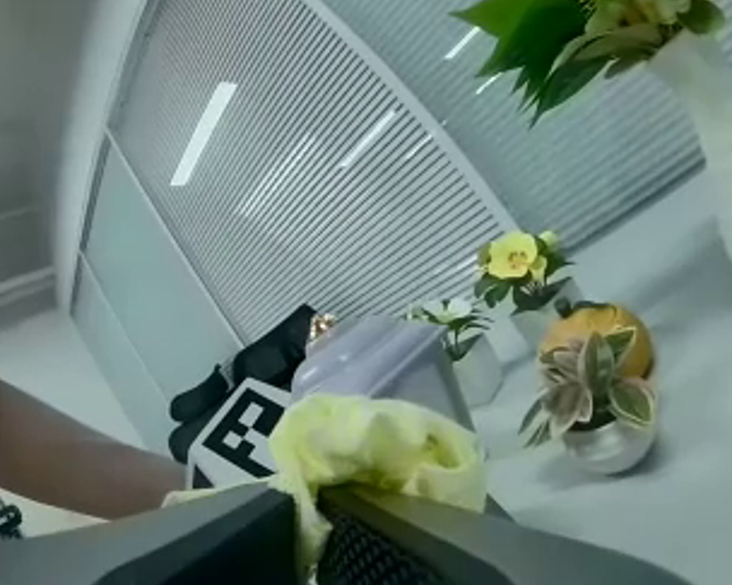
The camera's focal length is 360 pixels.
distance from pixel (3, 345) to pixel (1, 102)? Use mm. Number only.
2044
whats closer to the camera pixel (1, 102) or pixel (251, 398)
pixel (251, 398)
Is pixel (3, 345) more in the foreground than pixel (408, 518)? (yes/no)
No
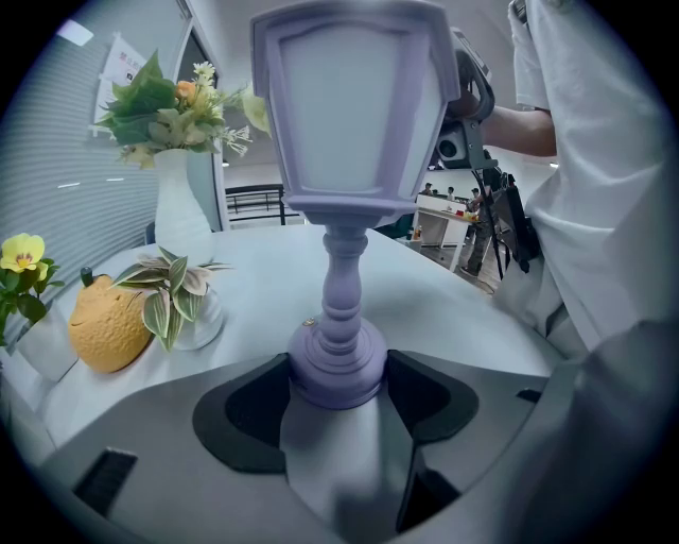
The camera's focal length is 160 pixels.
distance from pixel (206, 170) to pixel (371, 265)? Use mm. Number only.
2083
whats closer to the camera pixel (193, 233) or pixel (206, 170)
pixel (193, 233)
Is pixel (371, 265) more in the foreground than pixel (347, 307)? (yes/no)
No
